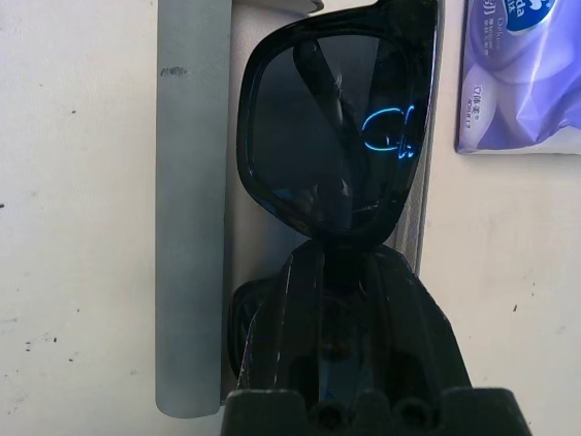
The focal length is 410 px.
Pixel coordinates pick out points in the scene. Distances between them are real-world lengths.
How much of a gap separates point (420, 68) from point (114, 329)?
0.135m

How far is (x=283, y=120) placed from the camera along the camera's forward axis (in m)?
0.112

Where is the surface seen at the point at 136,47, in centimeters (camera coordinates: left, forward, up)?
(5.2, 13.9, 5.8)

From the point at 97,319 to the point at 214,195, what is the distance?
0.211 feet

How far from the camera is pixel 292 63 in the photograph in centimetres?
10.7

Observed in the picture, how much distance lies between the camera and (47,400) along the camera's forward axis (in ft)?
0.480

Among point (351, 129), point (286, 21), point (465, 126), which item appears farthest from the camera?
point (465, 126)

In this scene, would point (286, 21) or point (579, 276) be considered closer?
point (286, 21)

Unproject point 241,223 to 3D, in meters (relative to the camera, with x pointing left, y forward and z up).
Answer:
(0.019, 0.164, -0.002)

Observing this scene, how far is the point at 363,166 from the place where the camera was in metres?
0.107

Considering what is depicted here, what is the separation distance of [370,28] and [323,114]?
0.024 meters

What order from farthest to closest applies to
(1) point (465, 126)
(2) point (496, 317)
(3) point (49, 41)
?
1. (2) point (496, 317)
2. (1) point (465, 126)
3. (3) point (49, 41)

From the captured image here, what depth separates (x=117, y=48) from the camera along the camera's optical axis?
0.449 ft

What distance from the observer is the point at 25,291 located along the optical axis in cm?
13.8

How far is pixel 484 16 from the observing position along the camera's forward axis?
0.171m

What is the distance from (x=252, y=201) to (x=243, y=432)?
0.371ft

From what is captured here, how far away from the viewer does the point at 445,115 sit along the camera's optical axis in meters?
0.194

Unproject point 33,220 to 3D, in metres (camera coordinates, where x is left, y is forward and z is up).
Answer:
(0.085, 0.136, -0.001)

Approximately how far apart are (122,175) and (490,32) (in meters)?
0.158

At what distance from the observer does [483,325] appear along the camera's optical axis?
228mm

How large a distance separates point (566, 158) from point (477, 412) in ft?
0.750

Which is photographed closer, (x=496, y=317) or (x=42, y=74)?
(x=42, y=74)

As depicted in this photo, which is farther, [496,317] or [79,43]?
[496,317]
